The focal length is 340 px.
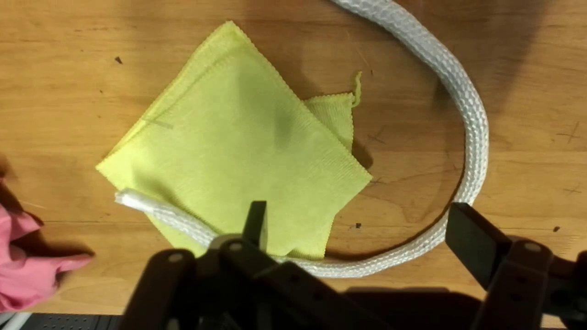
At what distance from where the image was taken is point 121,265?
1.083ft

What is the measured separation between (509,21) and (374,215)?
15.7 cm

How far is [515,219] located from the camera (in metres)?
0.265

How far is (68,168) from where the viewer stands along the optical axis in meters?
0.263

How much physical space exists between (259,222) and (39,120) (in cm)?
20.5

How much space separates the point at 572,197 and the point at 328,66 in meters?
0.208

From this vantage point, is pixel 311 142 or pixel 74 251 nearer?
pixel 311 142

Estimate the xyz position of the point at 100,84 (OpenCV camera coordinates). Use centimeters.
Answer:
(-12.6, -5.4, 21.8)

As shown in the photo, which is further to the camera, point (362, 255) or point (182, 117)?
point (362, 255)

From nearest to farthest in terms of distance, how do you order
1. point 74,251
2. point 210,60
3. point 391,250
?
point 210,60
point 391,250
point 74,251

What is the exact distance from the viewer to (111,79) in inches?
8.49

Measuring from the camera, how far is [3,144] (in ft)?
0.830

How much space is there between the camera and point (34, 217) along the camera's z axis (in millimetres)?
298

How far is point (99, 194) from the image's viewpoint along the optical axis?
0.277 m

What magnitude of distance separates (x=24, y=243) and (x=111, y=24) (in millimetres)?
247

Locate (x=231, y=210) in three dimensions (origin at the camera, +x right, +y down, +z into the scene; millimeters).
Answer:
(-44, 31, 237)

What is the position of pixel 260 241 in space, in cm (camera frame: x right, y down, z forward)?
(-1.3, 2.8, 12.8)

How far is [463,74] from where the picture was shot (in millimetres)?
192

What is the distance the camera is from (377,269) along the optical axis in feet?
0.965

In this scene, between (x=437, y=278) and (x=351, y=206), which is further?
(x=437, y=278)

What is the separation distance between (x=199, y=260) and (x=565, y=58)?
22.2 centimetres

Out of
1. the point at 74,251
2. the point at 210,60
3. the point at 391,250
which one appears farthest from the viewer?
the point at 74,251

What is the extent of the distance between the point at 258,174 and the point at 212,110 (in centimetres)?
5.0
